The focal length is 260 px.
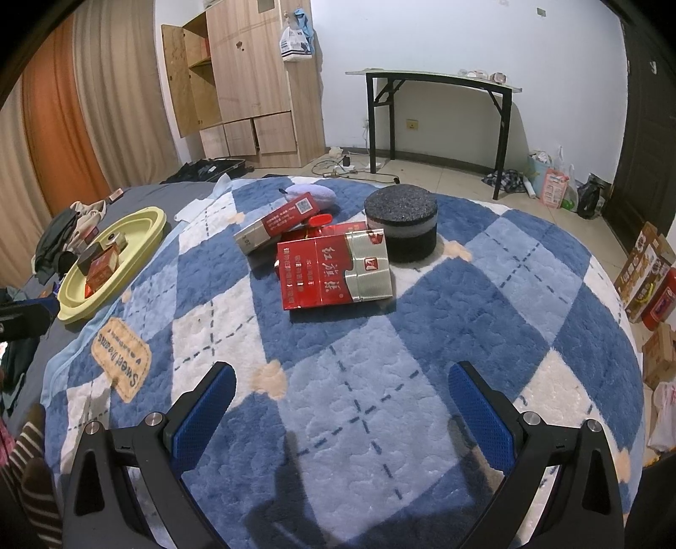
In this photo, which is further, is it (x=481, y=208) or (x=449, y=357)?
(x=481, y=208)

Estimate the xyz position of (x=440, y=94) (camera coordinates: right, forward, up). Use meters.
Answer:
(0.778, 1.514, 1.428)

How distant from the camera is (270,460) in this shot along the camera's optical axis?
6.08 inches

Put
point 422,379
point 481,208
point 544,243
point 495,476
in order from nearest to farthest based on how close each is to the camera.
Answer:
point 495,476
point 422,379
point 544,243
point 481,208

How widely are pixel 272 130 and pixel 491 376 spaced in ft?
7.043

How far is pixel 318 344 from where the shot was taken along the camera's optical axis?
21.8 centimetres

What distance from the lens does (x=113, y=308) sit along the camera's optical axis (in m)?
0.292

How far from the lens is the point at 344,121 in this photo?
1978 mm

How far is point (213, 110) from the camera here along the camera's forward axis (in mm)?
1851

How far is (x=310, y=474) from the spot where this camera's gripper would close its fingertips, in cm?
9.0

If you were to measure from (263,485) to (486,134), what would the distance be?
2.272 m

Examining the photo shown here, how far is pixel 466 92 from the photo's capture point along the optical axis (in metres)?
1.417

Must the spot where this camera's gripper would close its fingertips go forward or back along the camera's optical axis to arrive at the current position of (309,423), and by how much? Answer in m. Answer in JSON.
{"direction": "forward", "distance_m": 0.043}

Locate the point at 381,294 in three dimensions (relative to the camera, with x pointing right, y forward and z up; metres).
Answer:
(0.033, 0.198, -0.006)

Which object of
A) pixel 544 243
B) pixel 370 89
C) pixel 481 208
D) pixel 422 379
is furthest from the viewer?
pixel 370 89

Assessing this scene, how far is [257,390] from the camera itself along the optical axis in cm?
19.7

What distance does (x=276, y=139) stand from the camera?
184.1 cm

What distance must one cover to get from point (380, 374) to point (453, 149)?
2165mm

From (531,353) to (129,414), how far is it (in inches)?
14.46

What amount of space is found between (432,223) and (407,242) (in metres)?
0.030

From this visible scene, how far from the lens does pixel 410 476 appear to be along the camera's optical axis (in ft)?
0.439

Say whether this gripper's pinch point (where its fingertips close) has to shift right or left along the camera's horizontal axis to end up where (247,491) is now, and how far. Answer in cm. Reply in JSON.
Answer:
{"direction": "left", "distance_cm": 6.2}

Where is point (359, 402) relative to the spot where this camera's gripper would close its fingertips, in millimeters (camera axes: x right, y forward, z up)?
(15, 50, -46)

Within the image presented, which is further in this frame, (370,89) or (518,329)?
(370,89)

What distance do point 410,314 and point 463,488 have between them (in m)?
0.147

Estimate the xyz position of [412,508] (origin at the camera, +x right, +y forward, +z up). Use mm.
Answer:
(47, 117, -136)
